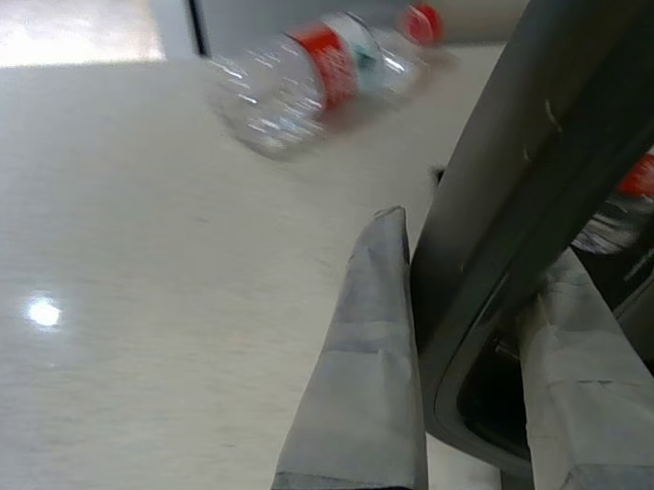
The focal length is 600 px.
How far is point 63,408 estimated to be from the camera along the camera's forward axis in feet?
1.17

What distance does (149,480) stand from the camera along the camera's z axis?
0.33m

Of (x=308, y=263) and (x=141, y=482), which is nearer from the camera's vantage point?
(x=141, y=482)

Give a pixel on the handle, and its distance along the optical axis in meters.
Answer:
[514, 151], 0.087 meters

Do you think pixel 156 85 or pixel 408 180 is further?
pixel 156 85

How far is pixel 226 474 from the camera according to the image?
327 mm

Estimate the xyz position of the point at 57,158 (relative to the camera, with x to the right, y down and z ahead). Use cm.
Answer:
(-20.9, -6.8, 50.7)

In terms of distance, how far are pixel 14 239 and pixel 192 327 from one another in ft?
0.49

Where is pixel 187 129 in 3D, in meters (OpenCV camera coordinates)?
(-0.115, -0.097, 0.534)

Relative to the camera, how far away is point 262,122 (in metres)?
0.50

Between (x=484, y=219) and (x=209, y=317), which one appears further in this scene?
(x=209, y=317)

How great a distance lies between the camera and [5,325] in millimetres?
396

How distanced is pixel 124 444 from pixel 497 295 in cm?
29.2

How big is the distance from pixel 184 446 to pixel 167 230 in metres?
0.17

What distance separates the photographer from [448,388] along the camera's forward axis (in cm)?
13.1

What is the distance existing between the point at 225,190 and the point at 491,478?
290mm

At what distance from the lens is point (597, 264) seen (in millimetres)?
403

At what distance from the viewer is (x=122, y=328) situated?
15.51 inches
